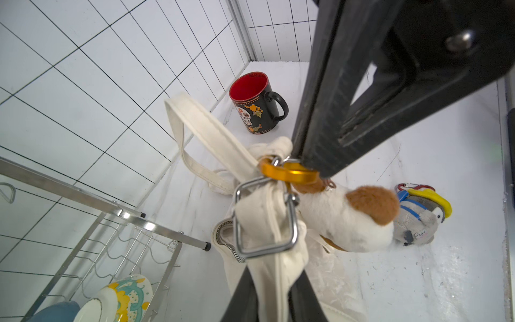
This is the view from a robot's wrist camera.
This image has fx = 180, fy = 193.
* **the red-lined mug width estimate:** 0.095 m
